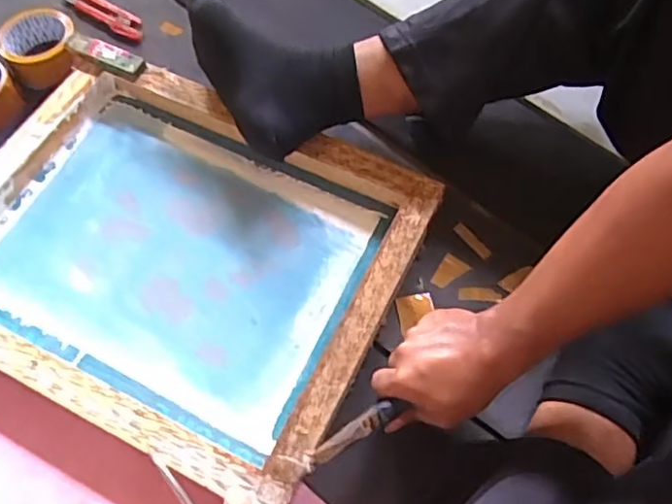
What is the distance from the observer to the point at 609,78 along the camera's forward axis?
593 millimetres

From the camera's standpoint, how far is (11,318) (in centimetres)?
64.3

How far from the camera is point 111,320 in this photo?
2.092ft

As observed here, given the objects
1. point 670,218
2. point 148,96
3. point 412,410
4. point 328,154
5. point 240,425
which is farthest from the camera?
point 148,96

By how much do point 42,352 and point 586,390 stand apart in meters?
0.51

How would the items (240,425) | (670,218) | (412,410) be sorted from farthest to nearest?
(240,425)
(412,410)
(670,218)

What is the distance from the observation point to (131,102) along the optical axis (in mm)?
747

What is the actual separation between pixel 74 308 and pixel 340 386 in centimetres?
29.2

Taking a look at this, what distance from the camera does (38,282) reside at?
65.9cm

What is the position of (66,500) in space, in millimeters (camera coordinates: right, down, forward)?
(-240, 220, 568)

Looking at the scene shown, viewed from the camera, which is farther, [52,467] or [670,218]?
[52,467]

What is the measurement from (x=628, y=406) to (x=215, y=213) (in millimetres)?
456

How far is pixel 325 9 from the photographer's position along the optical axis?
794 mm

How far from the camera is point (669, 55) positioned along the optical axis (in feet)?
1.88

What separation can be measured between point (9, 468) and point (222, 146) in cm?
39.1

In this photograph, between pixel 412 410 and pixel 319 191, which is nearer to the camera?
pixel 412 410

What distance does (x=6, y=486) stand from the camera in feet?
1.87

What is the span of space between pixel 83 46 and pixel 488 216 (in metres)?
0.53

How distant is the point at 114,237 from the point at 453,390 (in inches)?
16.03

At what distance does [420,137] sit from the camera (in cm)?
71.0

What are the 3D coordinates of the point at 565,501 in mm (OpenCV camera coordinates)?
(174, 187, 468)

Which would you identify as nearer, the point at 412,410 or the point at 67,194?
the point at 412,410

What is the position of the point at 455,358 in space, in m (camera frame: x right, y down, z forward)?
(0.100, 0.088, 0.508)
